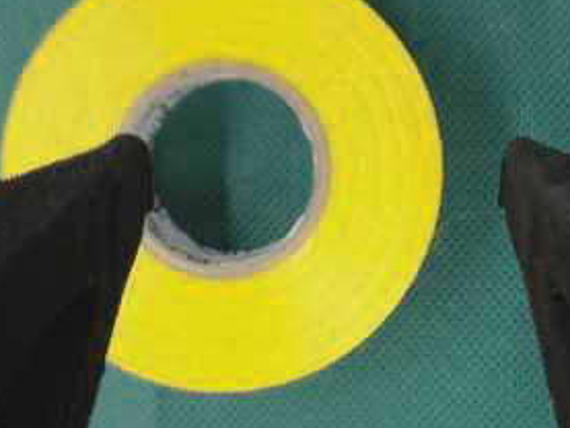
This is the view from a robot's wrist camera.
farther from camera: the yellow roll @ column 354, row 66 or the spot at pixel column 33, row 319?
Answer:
the yellow roll @ column 354, row 66
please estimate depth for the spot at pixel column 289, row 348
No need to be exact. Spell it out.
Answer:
two hundred twenty-one millimetres
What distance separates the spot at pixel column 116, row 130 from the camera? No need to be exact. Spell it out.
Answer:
two hundred twenty-three millimetres
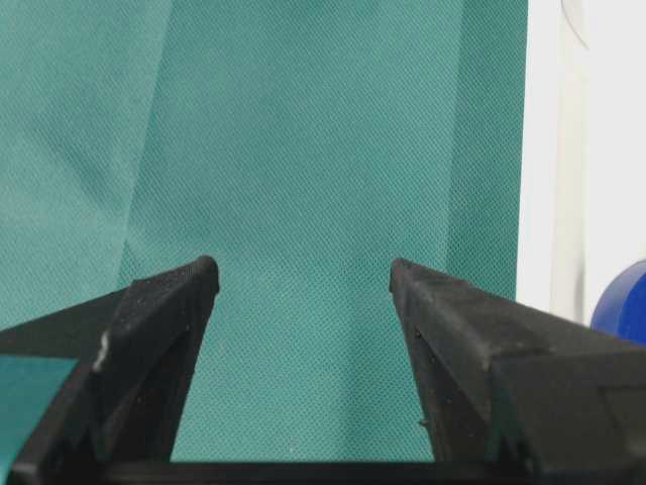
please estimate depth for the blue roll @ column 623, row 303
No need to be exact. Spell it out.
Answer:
two hundred twenty-seven millimetres
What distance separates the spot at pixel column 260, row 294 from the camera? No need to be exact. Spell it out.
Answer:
two hundred thirty-four millimetres
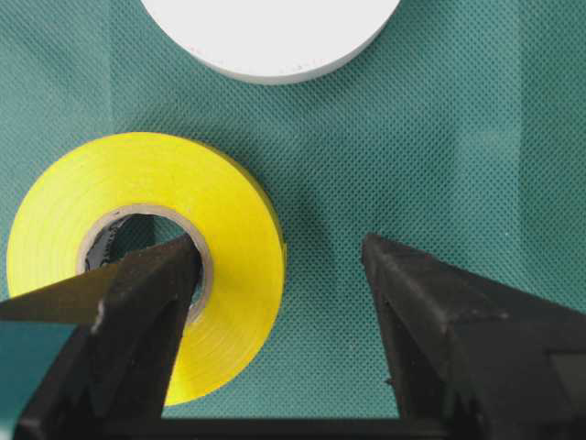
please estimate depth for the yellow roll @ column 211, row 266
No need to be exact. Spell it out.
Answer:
one hundred fifty-five millimetres
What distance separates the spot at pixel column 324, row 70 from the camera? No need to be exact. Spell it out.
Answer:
one hundred fifty-nine millimetres
